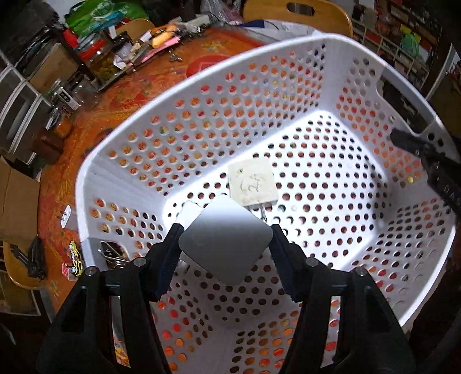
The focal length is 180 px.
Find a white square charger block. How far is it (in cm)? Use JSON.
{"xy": [226, 243], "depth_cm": 10.0}
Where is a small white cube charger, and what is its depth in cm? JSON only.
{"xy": [189, 211], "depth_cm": 20.2}
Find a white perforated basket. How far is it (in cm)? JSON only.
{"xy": [288, 86], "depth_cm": 18.6}
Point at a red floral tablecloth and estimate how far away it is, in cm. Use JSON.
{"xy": [121, 95], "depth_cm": 40.1}
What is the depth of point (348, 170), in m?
0.21
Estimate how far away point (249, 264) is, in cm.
9.6
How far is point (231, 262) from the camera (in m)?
0.10
